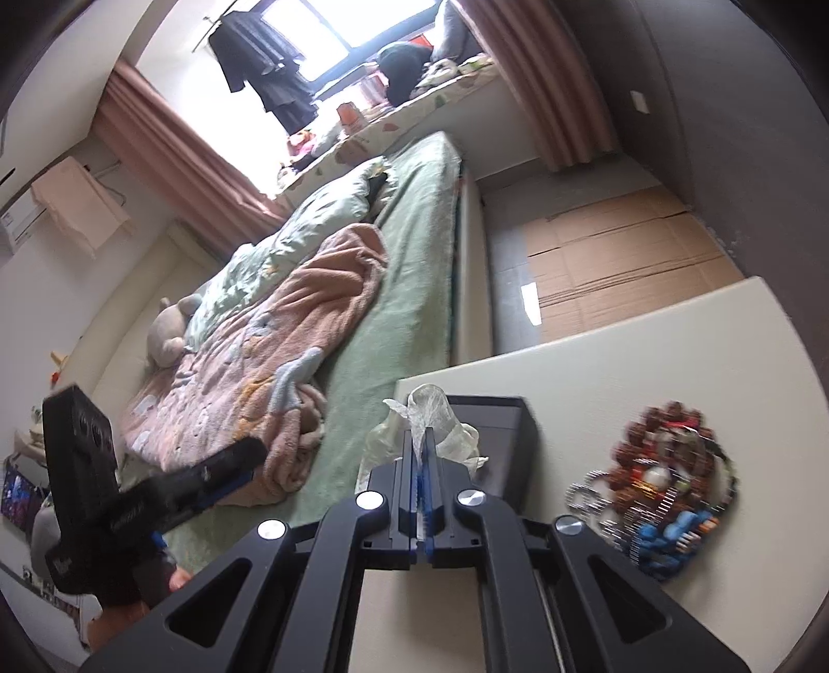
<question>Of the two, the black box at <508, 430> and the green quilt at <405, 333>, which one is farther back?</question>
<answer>The green quilt</answer>
